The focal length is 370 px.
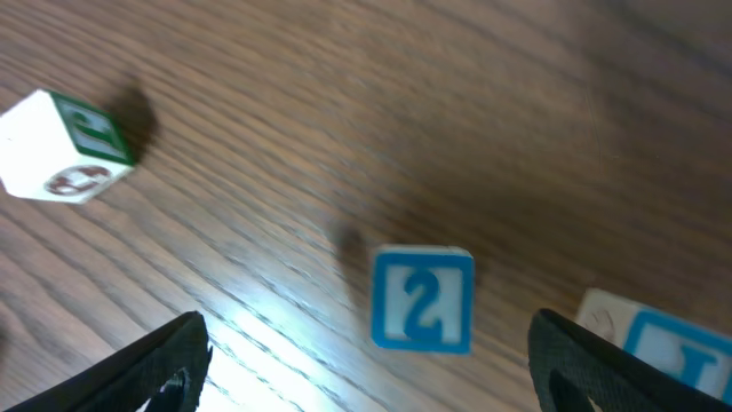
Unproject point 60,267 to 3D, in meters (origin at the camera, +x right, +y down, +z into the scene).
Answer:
(-0.136, 0.028, 0.165)

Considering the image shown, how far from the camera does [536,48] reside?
0.143m

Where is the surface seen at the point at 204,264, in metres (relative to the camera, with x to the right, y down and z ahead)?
(-0.067, 0.026, 0.156)

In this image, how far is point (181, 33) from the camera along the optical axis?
0.166 metres

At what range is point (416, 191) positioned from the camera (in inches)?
5.73

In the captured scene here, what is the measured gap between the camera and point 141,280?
15.9 centimetres

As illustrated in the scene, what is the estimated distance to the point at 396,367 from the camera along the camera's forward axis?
0.465 ft

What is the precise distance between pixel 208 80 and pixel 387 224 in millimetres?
100

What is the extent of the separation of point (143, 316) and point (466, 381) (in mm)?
135

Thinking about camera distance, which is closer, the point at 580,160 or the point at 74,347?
the point at 580,160

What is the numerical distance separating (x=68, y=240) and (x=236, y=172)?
3.37 inches

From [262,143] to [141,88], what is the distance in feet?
0.212

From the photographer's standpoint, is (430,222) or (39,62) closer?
(430,222)

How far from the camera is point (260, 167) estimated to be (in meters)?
0.155

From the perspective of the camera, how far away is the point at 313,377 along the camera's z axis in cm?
14.6

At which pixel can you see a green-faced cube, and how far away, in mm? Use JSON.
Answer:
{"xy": [69, 147], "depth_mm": 134}

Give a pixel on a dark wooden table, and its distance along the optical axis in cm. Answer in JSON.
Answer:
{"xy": [287, 69], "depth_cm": 15.7}

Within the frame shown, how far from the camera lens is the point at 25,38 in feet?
0.581
